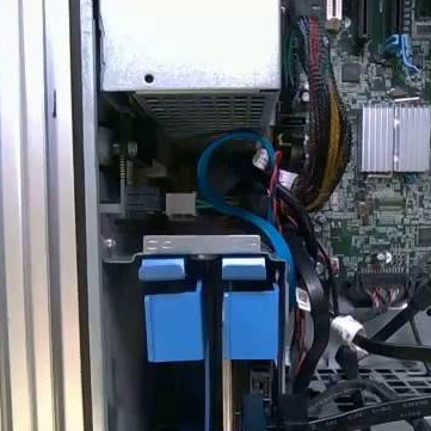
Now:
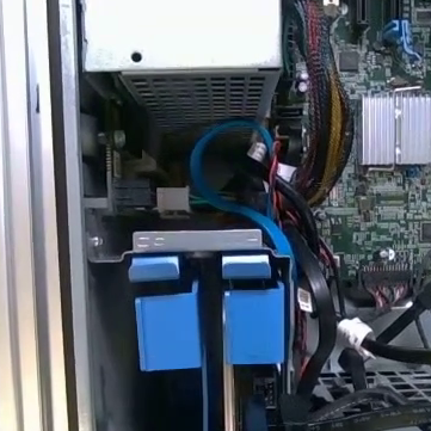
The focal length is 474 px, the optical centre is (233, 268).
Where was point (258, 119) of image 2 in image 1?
[261, 130]
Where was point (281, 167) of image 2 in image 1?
[283, 174]
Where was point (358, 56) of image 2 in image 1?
[360, 68]
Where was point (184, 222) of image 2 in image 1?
[190, 225]
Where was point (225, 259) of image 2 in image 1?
[225, 262]
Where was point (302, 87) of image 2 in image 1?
[305, 97]
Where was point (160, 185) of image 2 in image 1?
[169, 191]
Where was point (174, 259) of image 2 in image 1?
[180, 261]
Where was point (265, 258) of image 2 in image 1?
[262, 261]
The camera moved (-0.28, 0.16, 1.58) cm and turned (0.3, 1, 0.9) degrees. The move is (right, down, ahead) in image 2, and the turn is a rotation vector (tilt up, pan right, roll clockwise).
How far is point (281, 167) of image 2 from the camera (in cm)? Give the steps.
Same point in image 1: (283, 174)
Lens distortion: small
Without the rotation = (283, 174) rotated by (-0.3, -1, -0.9) degrees = (273, 176)
Disparity in y = 176 - 167 = 9 px, too small to triangulate
Depth: about 25.4 cm
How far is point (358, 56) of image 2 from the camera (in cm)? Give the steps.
Same point in image 1: (360, 68)
Lens distortion: small
Without the rotation = (360, 68) rotated by (-0.3, -1, -0.9) degrees = (348, 70)
Disparity in y = 70 - 56 = 14 px
Pixels from centre = 70 - 268 = -198 px
Depth = (focal length * move down - pixels from centre * move ahead) / disparity = (474 * 0.16 - (-198) * 1.58) / 14 = (75.84 - (-312.84)) / 14 = 388.68 / 14 = 27.8 cm
